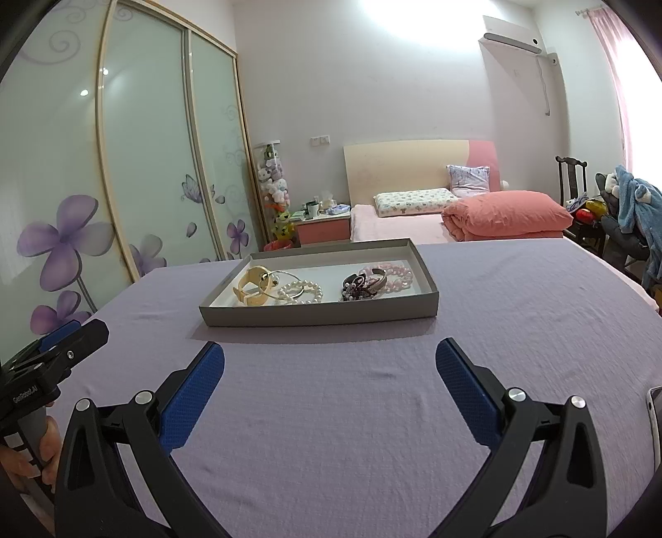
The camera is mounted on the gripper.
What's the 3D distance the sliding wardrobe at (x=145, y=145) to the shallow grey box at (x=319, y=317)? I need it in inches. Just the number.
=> 54.2
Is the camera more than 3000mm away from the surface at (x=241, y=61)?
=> Nope
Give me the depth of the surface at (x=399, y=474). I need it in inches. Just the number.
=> 5.3
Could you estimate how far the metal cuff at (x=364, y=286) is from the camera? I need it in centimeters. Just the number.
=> 37.6
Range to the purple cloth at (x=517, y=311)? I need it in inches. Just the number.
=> 10.6
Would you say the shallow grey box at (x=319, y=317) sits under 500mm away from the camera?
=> Yep
